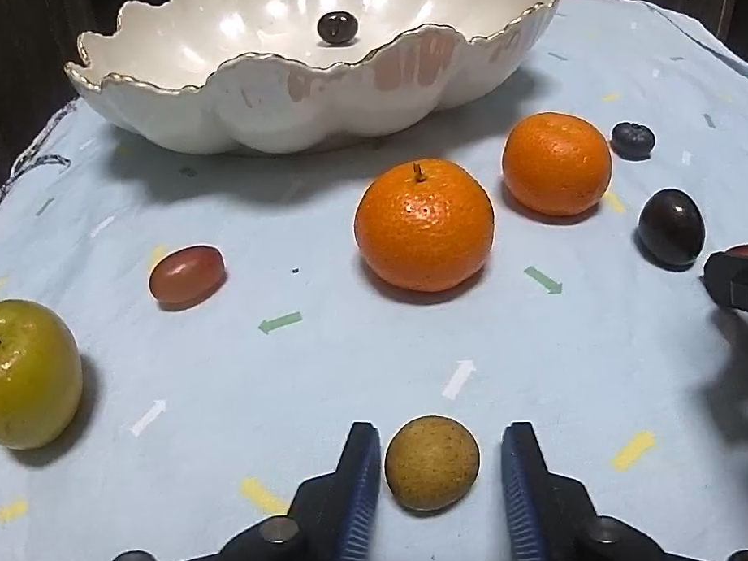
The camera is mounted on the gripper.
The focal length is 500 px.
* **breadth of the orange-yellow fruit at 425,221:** 44 mm
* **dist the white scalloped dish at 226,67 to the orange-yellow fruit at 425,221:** 88 mm
